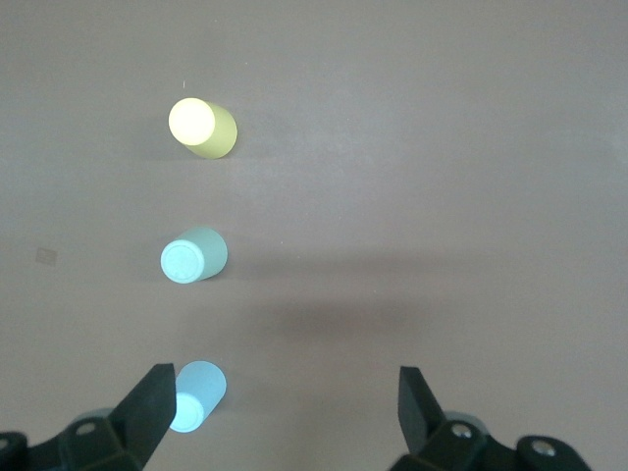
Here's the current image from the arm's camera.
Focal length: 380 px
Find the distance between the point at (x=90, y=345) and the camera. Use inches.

The camera is 22.8 inches from the point at (x=90, y=345).

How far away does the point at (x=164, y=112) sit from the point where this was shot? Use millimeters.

The depth is 536 millimeters.

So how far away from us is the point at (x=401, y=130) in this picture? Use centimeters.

About 53.5 centimeters from the camera.

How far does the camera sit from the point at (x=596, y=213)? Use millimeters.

About 545 millimeters from the camera.

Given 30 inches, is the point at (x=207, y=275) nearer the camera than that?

Yes

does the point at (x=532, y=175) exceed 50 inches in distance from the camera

No

